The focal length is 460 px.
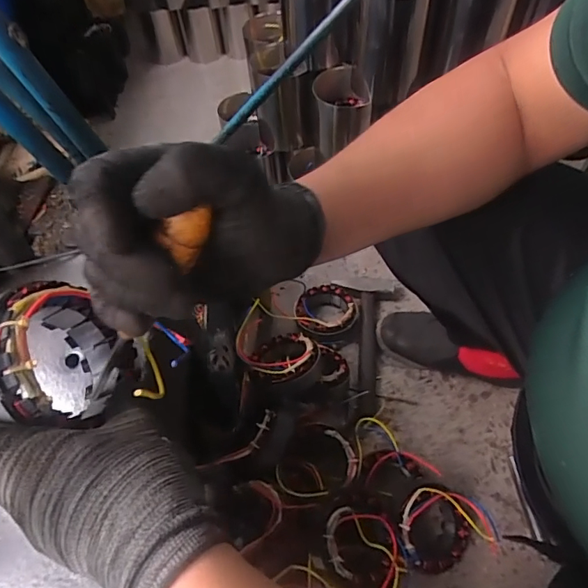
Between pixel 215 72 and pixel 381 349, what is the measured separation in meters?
1.07

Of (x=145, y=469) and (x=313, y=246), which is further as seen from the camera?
(x=313, y=246)

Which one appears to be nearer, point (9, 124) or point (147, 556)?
point (147, 556)

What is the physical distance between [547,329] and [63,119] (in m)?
0.51

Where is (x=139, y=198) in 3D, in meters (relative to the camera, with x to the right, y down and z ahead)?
(-0.072, -0.045, 0.216)

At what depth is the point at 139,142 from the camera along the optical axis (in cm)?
126.6

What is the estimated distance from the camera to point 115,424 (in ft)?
0.89

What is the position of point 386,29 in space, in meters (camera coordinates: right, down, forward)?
(0.135, -0.388, 0.685)

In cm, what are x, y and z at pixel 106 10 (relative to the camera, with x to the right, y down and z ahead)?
(-66.1, -99.5, 162.6)

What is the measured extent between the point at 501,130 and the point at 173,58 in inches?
54.45

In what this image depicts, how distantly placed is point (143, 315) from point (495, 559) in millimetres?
663

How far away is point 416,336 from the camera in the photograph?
801 mm

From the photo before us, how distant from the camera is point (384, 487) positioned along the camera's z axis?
28.74 inches

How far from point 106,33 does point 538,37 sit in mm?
1320

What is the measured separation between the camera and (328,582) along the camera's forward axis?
1.906 feet

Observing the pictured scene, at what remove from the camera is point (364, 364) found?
84.2 centimetres

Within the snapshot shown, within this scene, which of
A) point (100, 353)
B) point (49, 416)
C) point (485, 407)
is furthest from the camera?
point (485, 407)

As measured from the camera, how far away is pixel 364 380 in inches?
32.55

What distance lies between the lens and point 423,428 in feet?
2.54

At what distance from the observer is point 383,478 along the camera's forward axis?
0.73m

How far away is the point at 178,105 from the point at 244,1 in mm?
348

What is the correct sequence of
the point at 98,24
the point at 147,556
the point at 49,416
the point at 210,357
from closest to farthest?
the point at 147,556 < the point at 49,416 < the point at 210,357 < the point at 98,24
